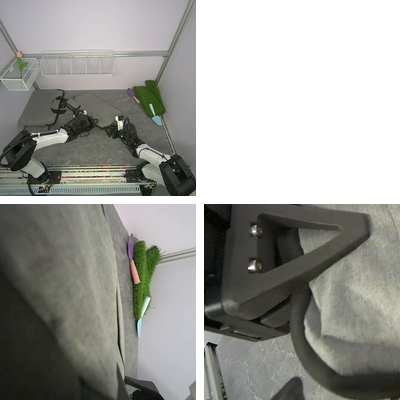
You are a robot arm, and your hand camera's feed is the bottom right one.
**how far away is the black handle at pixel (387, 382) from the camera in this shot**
0.101 metres

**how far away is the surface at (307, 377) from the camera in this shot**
0.375 metres

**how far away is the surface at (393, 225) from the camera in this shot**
0.128 metres

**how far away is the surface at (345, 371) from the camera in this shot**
0.114 metres

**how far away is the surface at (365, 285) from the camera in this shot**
0.123 metres

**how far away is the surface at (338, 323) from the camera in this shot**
0.126 metres

